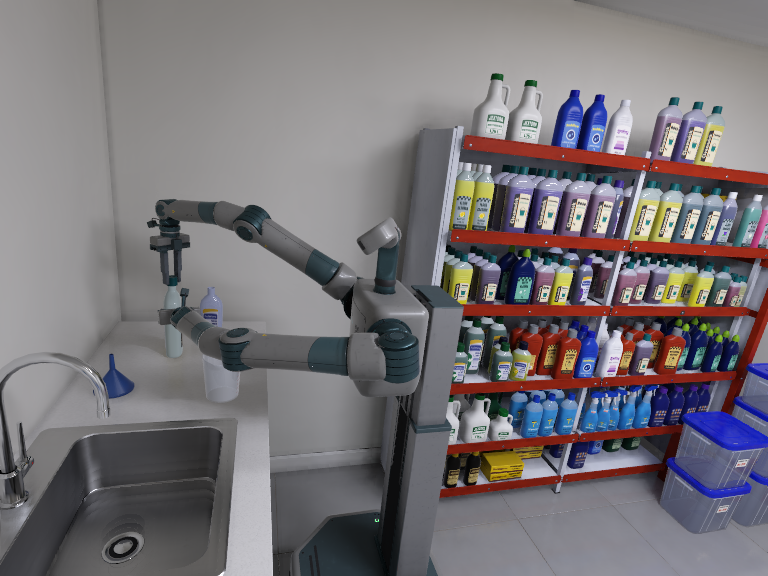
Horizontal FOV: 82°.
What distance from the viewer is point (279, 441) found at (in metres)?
2.37

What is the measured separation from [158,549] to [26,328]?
66.6cm

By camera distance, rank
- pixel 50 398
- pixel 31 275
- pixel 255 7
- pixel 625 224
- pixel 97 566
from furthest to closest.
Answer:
pixel 625 224, pixel 255 7, pixel 50 398, pixel 31 275, pixel 97 566

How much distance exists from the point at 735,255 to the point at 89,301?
2.93m

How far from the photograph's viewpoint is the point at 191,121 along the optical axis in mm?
1792

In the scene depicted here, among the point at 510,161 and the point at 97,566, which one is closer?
the point at 97,566

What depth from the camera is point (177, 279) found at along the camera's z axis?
5.335 ft

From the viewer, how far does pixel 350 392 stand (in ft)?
7.83

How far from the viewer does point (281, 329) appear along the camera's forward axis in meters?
2.17

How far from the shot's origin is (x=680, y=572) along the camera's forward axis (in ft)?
6.76

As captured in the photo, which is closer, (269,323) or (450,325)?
(450,325)

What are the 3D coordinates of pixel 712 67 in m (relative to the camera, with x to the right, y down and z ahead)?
(1.759, -1.181, 2.345)

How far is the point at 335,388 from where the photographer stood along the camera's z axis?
235.6 cm

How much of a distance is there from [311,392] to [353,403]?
0.815ft

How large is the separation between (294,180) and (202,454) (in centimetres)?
119.2

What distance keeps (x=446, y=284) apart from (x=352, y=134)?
796 millimetres

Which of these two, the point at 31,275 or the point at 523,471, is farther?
the point at 523,471

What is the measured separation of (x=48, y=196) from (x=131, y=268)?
686mm

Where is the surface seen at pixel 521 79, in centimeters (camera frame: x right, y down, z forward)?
(65.8, -99.8, 209.5)

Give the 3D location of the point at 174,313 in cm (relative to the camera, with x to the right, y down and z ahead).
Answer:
(-69.0, 8.4, 144.2)

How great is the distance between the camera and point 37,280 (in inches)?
47.42

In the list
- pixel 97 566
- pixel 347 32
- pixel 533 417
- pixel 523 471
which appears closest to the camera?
pixel 97 566

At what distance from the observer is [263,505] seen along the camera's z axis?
3.389 feet
